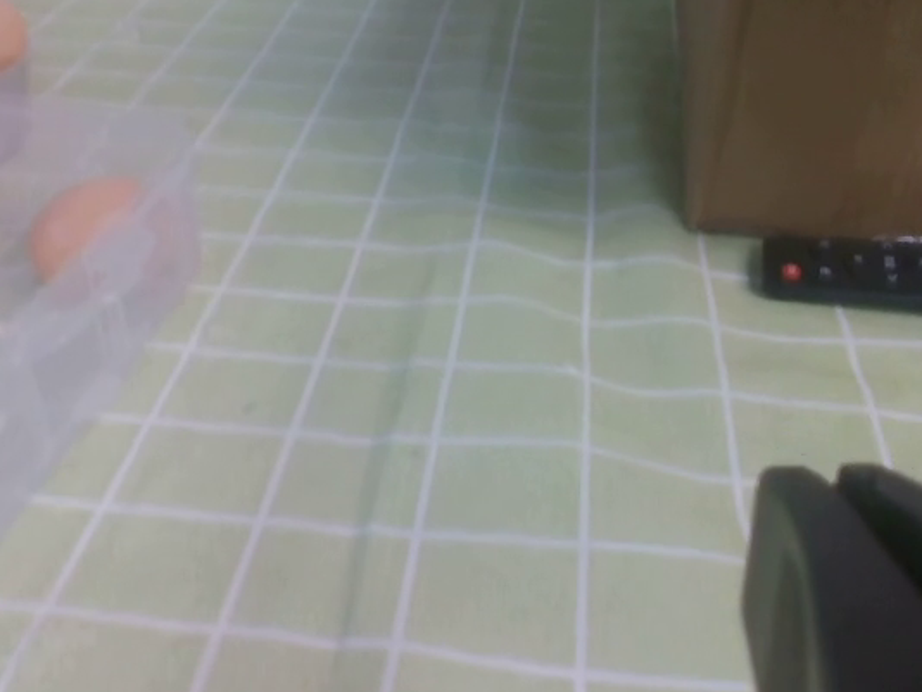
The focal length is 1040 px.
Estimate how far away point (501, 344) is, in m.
0.375
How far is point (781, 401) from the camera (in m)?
0.350
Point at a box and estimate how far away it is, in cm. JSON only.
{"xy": [12, 349], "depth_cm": 27.6}
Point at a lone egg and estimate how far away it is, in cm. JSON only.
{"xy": [82, 220], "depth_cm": 36.7}
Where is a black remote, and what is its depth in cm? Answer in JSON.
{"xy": [881, 271], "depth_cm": 40.1}
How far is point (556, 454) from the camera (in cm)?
32.8
